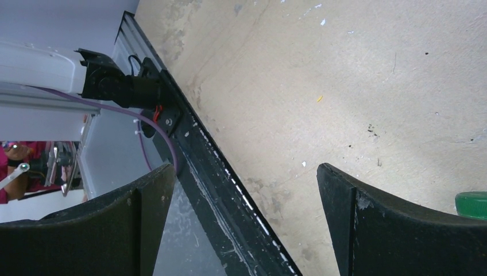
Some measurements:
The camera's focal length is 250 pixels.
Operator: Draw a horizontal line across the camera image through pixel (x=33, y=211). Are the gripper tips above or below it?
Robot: above
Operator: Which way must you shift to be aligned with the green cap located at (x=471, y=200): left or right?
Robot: right
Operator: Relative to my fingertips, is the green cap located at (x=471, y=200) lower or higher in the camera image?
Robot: lower
